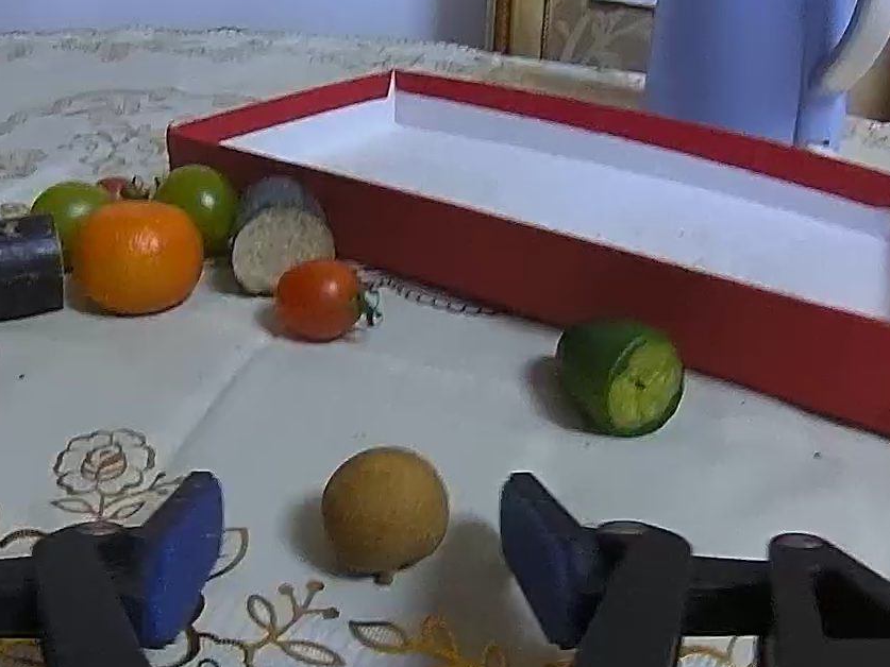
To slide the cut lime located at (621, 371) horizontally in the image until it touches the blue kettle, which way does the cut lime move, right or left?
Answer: Right.
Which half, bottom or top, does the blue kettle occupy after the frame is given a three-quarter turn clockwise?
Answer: Top.
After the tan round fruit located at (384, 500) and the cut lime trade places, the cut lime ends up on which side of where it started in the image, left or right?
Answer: Left.
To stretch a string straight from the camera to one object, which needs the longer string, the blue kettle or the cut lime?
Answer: The blue kettle.
